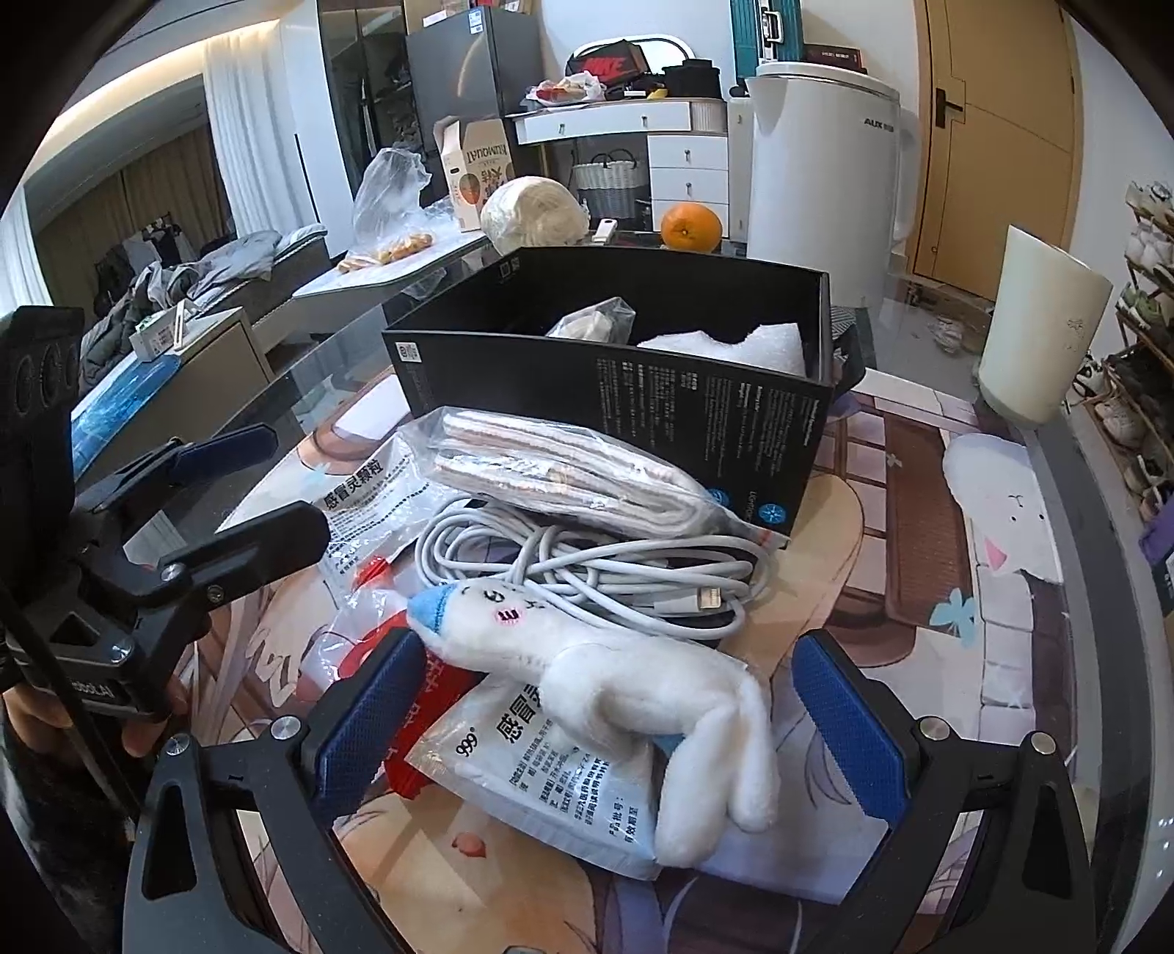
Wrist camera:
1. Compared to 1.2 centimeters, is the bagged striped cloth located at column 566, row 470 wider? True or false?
True.
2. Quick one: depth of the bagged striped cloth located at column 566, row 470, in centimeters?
The depth is 12.5 centimeters.
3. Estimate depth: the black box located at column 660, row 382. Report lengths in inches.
About 5.3 inches.
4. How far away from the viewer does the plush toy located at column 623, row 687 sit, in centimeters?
8.9 centimeters.
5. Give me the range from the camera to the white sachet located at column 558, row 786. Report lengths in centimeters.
That's 9.8 centimeters.
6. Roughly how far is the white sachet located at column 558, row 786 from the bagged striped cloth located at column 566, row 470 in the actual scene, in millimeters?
roughly 85 millimeters
